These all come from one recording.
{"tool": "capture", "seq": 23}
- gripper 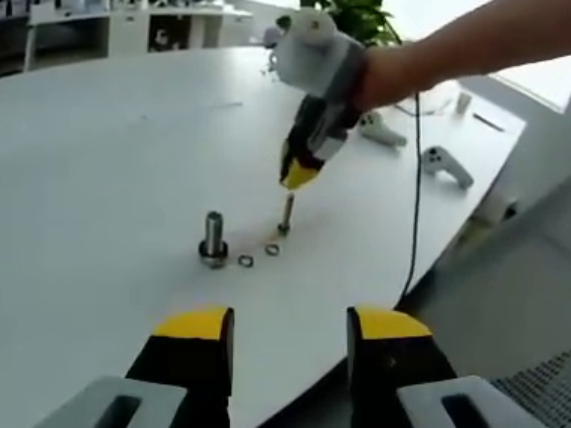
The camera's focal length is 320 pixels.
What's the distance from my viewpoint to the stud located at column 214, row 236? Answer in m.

0.337 metres

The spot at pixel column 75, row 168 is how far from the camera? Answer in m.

0.439 metres

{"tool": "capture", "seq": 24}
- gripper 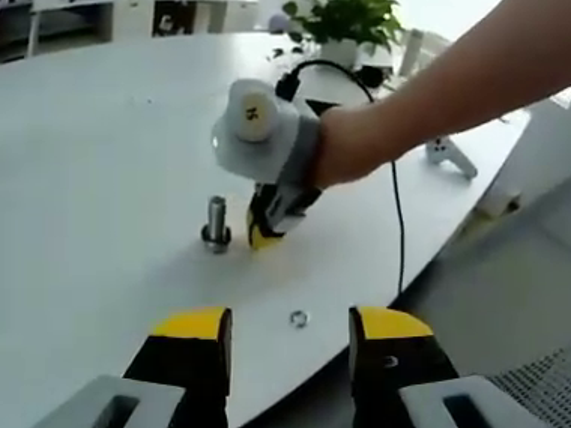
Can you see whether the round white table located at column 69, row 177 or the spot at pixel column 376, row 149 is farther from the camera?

the round white table located at column 69, row 177

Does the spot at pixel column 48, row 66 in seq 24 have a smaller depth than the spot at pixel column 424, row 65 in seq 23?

nope

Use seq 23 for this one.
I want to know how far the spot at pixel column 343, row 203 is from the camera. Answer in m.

0.503 metres

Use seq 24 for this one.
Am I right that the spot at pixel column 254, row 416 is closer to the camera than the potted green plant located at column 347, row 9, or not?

yep

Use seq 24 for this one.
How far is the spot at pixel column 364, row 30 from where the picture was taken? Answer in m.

0.904 metres

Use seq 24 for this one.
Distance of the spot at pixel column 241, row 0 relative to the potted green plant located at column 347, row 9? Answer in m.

2.630 metres

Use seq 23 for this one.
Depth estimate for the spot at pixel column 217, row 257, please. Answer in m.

0.351 metres

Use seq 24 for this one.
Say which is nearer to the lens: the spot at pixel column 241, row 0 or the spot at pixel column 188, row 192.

the spot at pixel column 188, row 192

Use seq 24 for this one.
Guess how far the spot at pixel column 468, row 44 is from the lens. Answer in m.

0.173 metres

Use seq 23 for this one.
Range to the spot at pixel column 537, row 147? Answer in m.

2.083 metres

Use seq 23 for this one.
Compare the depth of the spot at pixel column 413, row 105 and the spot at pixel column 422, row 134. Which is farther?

the spot at pixel column 413, row 105

